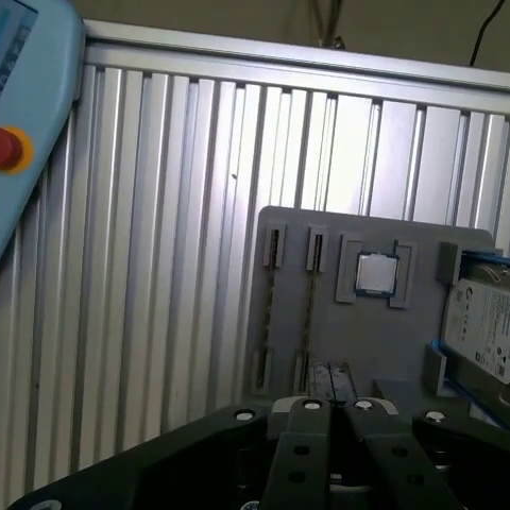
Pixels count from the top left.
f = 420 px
Q: In the real world, how wide is the square silver processor? Tell me briefly.
A: Approximately 1.3 in.
